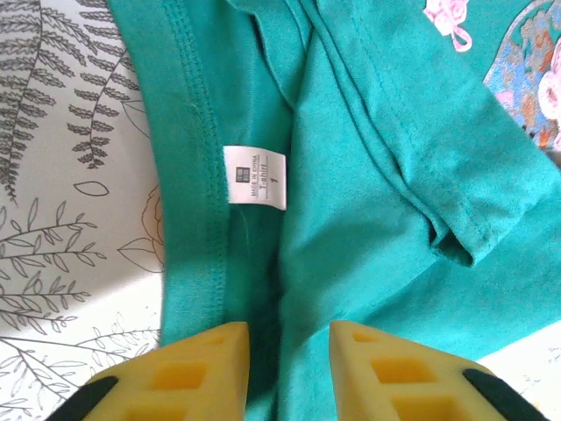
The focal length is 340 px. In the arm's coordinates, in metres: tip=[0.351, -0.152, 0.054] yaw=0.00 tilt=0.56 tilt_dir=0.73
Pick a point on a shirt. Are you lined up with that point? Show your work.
Shirt: at (368, 202)
Where the gripper would land: (256, 305)
Error right in the picture ≈ 0.047 m
Error up in the picture ≈ 0.033 m
Picture right, in the arm's axes = (cos(yaw), sin(yaw)) = (cos(0.00), sin(0.00)) = (1.000, 0.000)
Picture up, in the arm's axes = (-sin(yaw), cos(yaw)) = (0.000, 1.000)
Move = error right × picture right + error up × picture up = 0.047 × (1.000, 0.000) + 0.033 × (0.000, 1.000) = (0.047, 0.033) m
New position = tip + move = (0.351, -0.152) + (0.047, 0.033) = (0.398, -0.119) m
Length of the move = √(0.047² + 0.033²) = 0.057 m
Lined up (within 0.02 m)? 0.057 ≥ 0.02, so no
